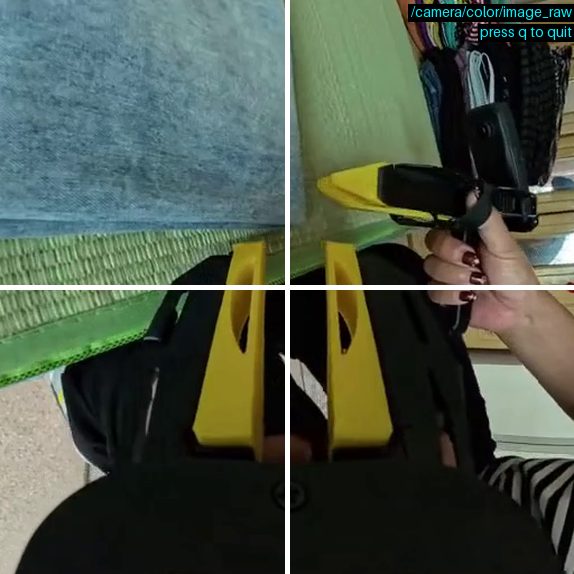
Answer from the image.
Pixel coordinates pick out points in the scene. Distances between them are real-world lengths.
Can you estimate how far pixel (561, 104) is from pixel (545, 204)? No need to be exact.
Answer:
99 centimetres
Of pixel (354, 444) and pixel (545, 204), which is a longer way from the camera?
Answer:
pixel (545, 204)
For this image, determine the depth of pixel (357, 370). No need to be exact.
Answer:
8 centimetres
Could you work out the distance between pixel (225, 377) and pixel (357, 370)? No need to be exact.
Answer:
3 centimetres
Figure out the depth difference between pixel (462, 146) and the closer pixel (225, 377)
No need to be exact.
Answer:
64 centimetres
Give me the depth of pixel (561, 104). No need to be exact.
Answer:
53 centimetres
